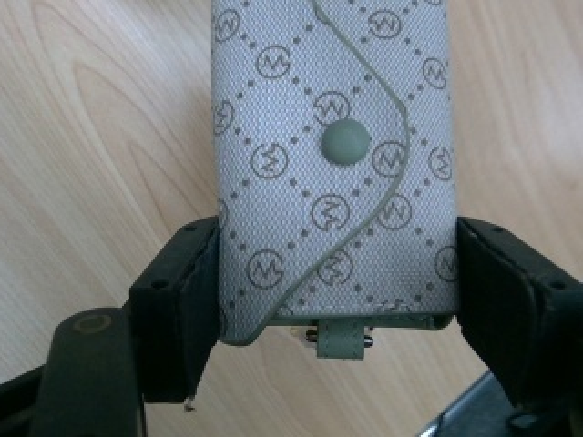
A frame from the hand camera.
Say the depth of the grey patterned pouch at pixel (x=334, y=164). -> 3.1 in
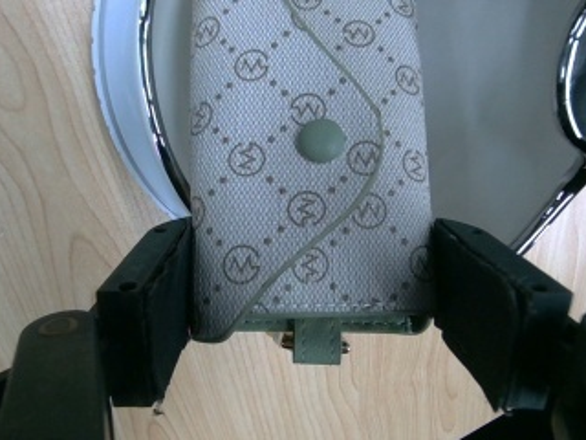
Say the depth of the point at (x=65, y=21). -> 5.4 in
